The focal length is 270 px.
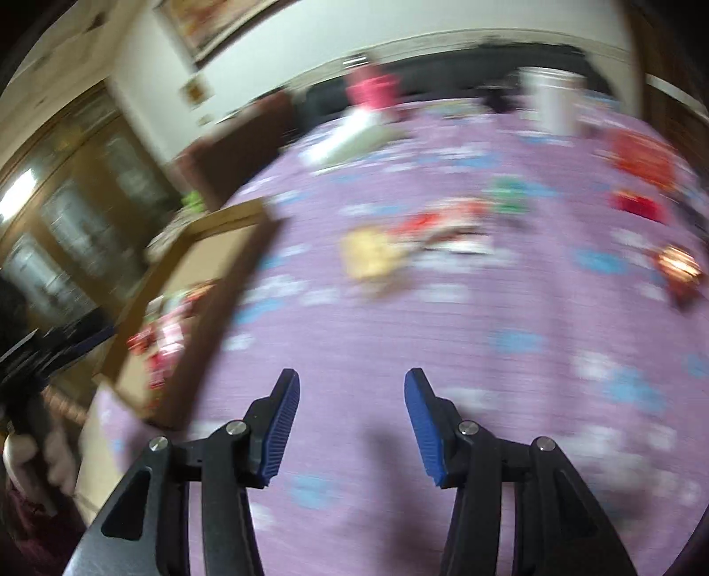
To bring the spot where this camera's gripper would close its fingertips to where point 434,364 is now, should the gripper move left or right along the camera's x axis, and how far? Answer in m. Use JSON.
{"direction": "right", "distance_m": 0.051}

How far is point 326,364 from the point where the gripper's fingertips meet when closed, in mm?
65

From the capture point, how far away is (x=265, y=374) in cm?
20.7

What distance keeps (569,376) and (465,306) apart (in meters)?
0.088

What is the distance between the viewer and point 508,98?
1.109 feet

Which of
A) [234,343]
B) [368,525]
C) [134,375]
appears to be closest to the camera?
[368,525]

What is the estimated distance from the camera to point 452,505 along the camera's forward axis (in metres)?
0.106

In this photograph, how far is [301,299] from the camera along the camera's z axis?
0.801 feet

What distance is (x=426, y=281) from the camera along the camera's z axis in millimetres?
204

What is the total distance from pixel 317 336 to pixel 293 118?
6.050 ft

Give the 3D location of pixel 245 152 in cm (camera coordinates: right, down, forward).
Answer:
(-59.6, -86.7, 129.2)

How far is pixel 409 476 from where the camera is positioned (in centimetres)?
12.5

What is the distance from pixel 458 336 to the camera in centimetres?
16.7

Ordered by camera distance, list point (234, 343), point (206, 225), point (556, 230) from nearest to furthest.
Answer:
point (556, 230) → point (234, 343) → point (206, 225)

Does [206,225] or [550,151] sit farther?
[206,225]

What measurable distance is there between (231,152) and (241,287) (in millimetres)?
1342

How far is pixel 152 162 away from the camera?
87.87 inches

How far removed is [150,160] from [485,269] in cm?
356.3

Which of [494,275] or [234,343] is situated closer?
[494,275]

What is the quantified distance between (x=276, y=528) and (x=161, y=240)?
272.1 centimetres

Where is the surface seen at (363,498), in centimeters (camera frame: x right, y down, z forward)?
(0.7, 10.8, 12.5)

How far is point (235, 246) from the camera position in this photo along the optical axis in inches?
14.17

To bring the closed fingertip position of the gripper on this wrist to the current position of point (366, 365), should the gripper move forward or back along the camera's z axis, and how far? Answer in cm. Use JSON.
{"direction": "forward", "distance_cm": 5.0}

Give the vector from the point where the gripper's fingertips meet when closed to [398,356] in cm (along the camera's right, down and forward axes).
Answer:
(3.0, -0.3, 4.6)

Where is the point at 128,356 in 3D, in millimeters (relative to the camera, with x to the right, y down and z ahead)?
(-335, 77, 306)

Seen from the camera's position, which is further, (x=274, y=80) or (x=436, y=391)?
(x=274, y=80)

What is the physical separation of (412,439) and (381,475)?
2.7cm
